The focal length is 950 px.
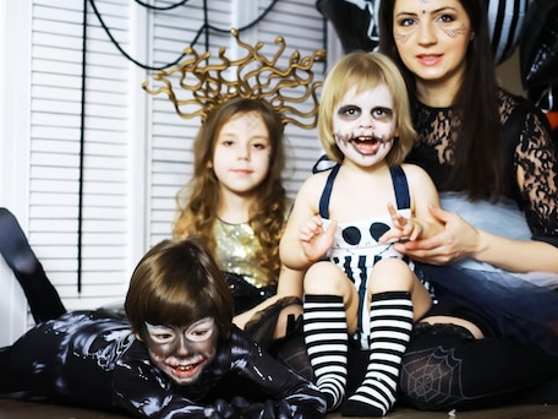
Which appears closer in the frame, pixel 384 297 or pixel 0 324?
pixel 384 297

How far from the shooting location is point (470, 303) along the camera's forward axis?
219 centimetres

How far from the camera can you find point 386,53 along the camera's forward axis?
245 cm

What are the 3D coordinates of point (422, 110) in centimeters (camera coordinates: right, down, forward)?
(36, -25, 242)

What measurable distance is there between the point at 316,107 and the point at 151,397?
142 cm

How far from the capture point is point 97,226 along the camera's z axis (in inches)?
108

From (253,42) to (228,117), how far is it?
0.56m

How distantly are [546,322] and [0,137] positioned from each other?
1.48m

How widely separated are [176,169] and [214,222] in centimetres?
34

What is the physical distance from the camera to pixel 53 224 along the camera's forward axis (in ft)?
8.72

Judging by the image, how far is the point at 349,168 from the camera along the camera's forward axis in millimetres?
2267

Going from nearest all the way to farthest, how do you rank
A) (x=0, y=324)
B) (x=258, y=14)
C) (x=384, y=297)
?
(x=384, y=297)
(x=0, y=324)
(x=258, y=14)

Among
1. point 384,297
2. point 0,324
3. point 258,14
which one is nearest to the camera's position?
point 384,297

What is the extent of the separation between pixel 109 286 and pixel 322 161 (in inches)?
29.2

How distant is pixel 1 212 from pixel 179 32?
810 mm

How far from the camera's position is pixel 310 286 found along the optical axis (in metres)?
2.08

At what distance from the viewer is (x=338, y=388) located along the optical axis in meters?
2.00

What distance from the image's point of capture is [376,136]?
7.18 feet

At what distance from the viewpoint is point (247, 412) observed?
70.9 inches

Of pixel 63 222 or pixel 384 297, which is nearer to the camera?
pixel 384 297

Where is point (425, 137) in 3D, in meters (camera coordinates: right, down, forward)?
(0.37, -0.18, 2.40)

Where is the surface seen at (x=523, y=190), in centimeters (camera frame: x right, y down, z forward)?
(59, -5, 230)
